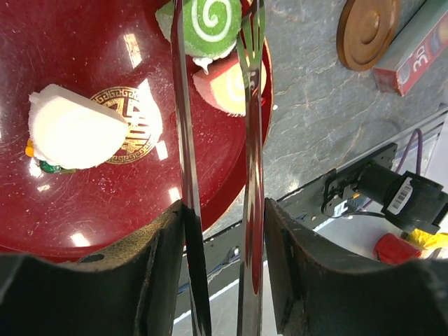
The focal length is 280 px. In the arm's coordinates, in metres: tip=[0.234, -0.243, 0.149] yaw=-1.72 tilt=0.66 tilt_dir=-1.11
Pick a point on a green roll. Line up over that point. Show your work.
Green roll: at (212, 21)
Going straight down, the gripper lands at: (224, 205)
Offset right in the picture ≈ 0.052 m (measured parallel to the ground, though from here the point appears left of the landing spot)
Offset up in the picture ≈ 0.088 m
Picture right, in the arm's axes = (cos(yaw), sin(yaw)) = (cos(-1.72), sin(-1.72)) = (-0.149, -0.989)
Picture up, in the arm's axes = (-sin(yaw), cos(yaw)) = (0.989, -0.149)
Move = offset right * picture right + offset up * picture up = 0.052 * (-0.149, -0.989) + 0.088 * (0.989, -0.149) = (0.079, -0.065) m
Goal = tip + move = (0.234, -0.243) + (0.079, -0.065) = (0.313, -0.308) m
Length of the move = sqrt(0.079^2 + (-0.065)^2) = 0.102 m
Lined up already (within 0.02 m)? 0.102 >= 0.02, so no
